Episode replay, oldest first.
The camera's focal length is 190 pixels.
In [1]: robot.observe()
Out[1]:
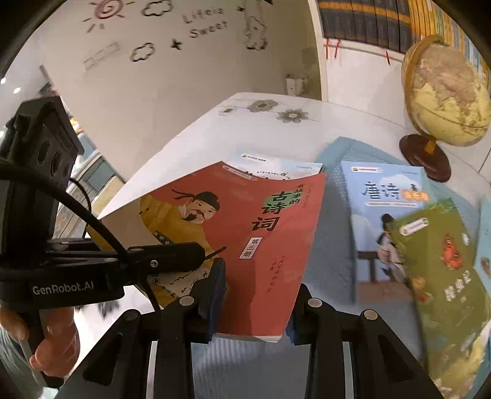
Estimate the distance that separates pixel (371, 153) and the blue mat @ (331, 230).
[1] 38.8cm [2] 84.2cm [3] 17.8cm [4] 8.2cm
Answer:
3
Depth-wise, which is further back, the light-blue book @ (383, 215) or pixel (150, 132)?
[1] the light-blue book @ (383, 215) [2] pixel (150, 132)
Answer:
2
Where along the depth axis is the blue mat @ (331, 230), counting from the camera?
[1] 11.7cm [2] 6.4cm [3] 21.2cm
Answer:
3
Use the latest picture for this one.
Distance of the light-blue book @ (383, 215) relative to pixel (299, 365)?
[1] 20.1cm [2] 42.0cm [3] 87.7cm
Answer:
1
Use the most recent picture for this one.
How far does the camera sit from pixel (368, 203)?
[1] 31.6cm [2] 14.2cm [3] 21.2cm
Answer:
3
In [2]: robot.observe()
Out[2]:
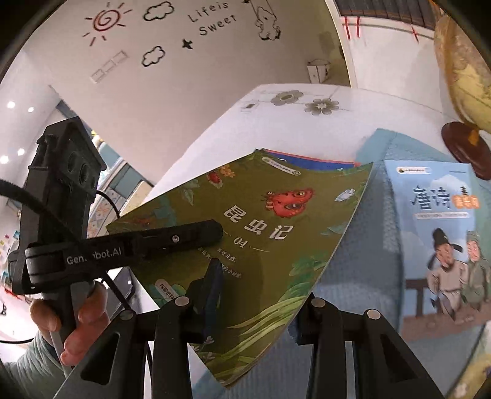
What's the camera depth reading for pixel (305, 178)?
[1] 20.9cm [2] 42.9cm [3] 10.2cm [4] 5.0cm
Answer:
1
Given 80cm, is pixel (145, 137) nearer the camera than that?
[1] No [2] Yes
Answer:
1
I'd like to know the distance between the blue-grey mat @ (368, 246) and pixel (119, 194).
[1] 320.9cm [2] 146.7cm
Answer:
2
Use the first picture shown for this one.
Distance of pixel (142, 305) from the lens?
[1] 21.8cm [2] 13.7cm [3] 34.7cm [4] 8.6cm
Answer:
1
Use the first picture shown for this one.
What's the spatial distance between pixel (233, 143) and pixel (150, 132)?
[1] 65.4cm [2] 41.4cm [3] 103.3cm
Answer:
3
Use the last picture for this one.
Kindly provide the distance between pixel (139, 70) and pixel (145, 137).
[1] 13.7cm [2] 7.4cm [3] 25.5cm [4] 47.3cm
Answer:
4
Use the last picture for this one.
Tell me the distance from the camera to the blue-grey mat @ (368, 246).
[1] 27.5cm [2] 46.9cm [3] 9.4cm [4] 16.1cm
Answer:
4
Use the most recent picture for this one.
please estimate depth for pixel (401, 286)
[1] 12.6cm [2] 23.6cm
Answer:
1
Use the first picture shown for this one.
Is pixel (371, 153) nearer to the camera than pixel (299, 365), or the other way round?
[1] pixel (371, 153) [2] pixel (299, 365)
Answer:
2
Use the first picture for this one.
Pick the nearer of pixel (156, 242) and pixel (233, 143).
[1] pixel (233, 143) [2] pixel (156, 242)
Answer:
2
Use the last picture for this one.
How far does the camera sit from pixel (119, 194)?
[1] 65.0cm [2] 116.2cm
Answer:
2
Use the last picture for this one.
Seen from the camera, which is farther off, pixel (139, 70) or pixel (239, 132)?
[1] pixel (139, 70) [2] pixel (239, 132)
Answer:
1
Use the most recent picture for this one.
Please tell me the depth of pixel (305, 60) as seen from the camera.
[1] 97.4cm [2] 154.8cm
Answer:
2
